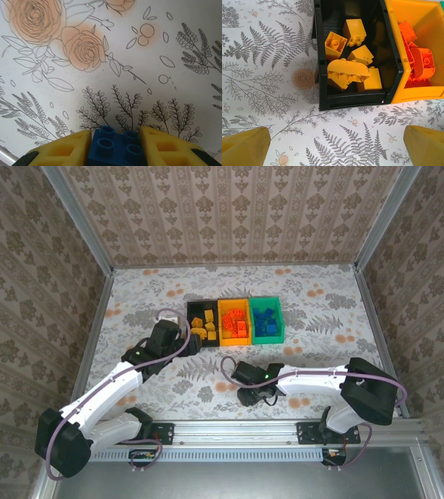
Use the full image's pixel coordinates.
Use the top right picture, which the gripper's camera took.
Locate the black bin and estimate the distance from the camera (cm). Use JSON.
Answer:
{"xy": [320, 69], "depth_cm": 16.6}

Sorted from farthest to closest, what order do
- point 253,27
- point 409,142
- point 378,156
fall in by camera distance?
1. point 253,27
2. point 378,156
3. point 409,142

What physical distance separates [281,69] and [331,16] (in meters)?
0.132

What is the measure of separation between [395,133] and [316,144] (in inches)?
5.60

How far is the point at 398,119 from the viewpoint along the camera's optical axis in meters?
0.253

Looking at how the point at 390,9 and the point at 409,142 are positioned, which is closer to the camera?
the point at 409,142

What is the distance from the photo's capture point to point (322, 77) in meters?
0.166

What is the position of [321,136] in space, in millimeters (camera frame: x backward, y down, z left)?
(-217, 85, 21)

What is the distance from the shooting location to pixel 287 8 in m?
0.274

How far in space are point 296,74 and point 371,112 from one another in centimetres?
15.2

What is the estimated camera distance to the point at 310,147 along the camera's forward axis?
20.8 cm

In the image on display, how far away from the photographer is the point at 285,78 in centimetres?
23.2

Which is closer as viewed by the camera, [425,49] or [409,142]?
[409,142]

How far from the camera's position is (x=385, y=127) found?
0.243 m

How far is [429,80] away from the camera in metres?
0.273

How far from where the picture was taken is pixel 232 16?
9.64 inches

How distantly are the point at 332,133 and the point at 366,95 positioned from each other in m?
0.084

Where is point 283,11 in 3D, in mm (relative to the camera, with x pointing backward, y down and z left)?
(-270, -145, 103)
